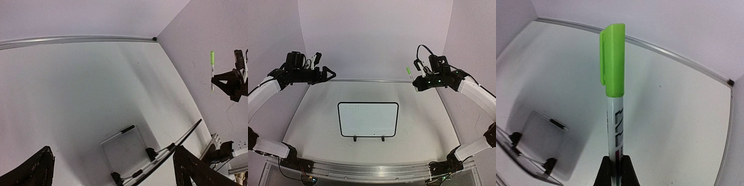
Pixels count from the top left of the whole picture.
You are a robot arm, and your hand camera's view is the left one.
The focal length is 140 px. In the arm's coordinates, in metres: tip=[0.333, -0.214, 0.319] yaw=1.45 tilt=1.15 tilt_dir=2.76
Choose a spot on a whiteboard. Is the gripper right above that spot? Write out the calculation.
Whiteboard: pixel (125, 150)
Where the gripper would land: (57, 164)
Error right in the image ≈ 0.205 m
Error up in the image ≈ 0.063 m
Image right, in the arm's axes = (cos(yaw), sin(yaw)) = (cos(1.45), sin(1.45)) = (0.121, 0.993)
Image up, in the arm's axes = (-sin(yaw), cos(yaw)) = (-0.993, 0.121)
Move = error right × image right + error up × image up = 0.205 × (0.121, 0.993) + 0.063 × (-0.993, 0.121) = (-0.038, 0.211) m
Goal = tip + move = (0.333, -0.214) + (-0.038, 0.211) = (0.295, -0.003) m
Length of the move = √((-0.038)² + 0.211²) = 0.214 m
Lined up (within 0.02 m)? 0.214 ≥ 0.02, so no
